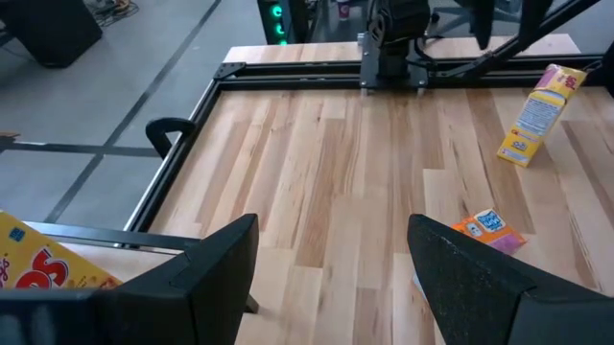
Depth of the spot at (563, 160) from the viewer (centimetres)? 45.7
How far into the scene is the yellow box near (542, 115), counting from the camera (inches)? 15.3
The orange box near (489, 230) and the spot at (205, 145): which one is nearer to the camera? orange box near (489, 230)
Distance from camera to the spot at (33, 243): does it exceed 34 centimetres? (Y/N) N
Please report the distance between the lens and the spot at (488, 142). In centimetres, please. 49.8
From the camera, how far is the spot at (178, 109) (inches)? 85.8
